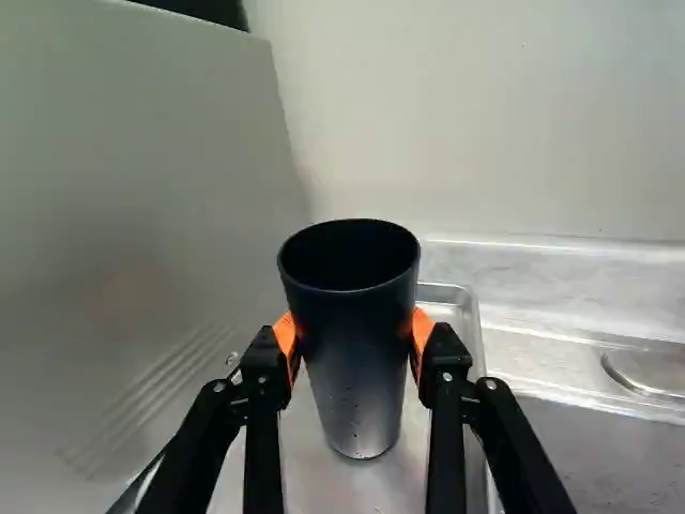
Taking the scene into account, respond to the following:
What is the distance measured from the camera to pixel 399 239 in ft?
0.450

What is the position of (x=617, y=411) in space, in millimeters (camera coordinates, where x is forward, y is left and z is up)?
(220, -235, -128)

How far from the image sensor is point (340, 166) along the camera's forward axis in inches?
14.53

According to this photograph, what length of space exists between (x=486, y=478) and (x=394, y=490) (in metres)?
0.065

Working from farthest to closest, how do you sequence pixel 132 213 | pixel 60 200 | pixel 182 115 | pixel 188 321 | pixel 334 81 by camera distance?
pixel 334 81 → pixel 188 321 → pixel 182 115 → pixel 132 213 → pixel 60 200

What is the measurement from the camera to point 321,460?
0.680ft

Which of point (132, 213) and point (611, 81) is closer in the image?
point (132, 213)

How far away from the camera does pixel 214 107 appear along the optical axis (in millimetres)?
212

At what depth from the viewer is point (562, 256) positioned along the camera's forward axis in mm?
296

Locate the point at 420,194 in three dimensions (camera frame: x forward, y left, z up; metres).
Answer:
(0.346, -0.091, 0.099)

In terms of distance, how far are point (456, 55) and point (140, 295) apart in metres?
0.364

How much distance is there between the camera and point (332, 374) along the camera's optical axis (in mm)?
133

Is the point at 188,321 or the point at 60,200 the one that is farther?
the point at 188,321

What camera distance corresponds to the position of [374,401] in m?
0.146

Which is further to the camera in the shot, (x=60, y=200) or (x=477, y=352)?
(x=477, y=352)

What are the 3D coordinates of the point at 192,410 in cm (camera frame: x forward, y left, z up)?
(10.9, 6.9, -6.1)

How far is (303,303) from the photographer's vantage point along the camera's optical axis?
0.357 feet

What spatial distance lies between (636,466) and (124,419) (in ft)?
1.322

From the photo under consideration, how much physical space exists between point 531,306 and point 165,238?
0.402 m

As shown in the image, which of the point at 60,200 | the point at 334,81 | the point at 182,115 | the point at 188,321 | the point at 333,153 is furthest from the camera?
the point at 333,153

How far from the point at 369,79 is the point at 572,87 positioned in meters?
0.210

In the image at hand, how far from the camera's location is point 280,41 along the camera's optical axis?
1.046ft

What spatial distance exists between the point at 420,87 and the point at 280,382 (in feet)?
1.081
